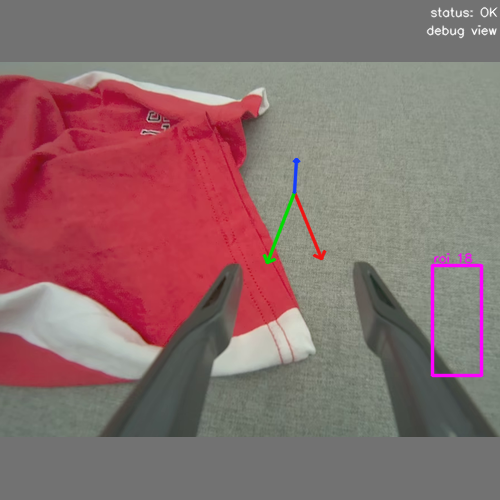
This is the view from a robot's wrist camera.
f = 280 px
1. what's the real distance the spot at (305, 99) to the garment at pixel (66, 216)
20 centimetres
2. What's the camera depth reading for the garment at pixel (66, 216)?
15 centimetres
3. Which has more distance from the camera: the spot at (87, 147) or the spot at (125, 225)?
The spot at (87, 147)
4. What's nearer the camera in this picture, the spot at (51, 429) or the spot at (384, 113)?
The spot at (51, 429)
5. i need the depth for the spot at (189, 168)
17 centimetres
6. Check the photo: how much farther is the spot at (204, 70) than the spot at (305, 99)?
6 centimetres
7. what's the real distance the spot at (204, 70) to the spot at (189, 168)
18 centimetres
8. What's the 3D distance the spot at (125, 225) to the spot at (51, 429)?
10 centimetres
